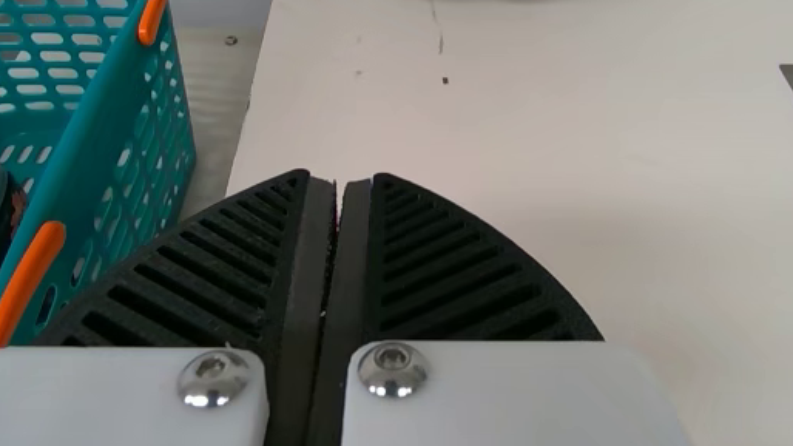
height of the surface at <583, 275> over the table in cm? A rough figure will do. Its height is 0cm.
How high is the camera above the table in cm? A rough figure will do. It's 28cm up.
